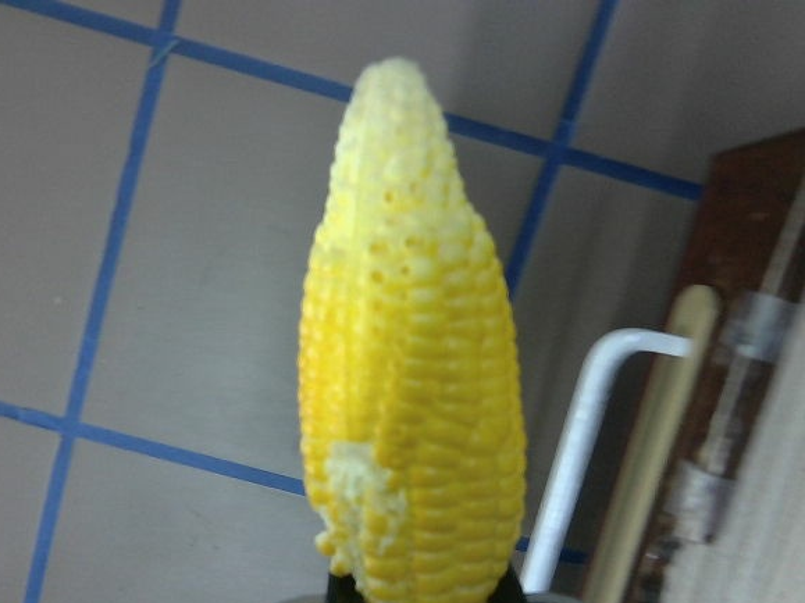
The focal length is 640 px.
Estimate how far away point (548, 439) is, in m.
0.395
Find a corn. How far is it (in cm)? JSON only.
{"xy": [410, 395], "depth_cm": 10.9}
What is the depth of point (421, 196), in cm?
10.9
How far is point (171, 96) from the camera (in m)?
0.371
